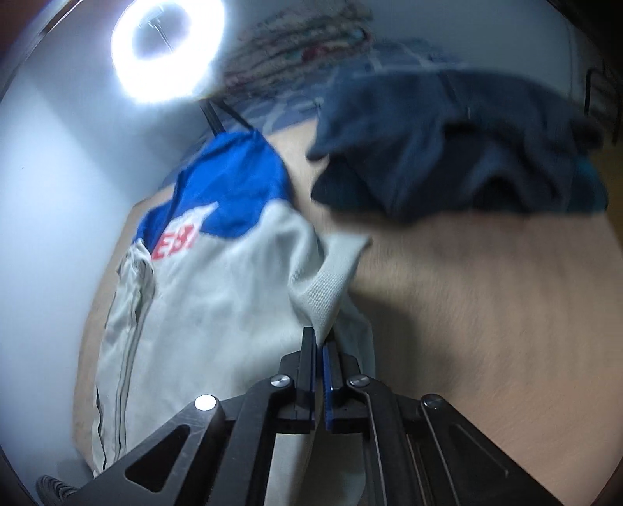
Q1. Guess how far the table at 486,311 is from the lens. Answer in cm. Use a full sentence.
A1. Seen from the camera, the table at 486,311 lies at a depth of 13.3 cm.

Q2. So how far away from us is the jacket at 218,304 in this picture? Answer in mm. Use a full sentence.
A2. Looking through the camera, the jacket at 218,304 is about 218 mm away.

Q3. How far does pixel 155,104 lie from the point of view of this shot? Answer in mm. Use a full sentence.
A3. The camera is separated from pixel 155,104 by 550 mm.

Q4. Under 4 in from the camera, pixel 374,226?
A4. No.

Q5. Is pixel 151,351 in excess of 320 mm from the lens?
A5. No.

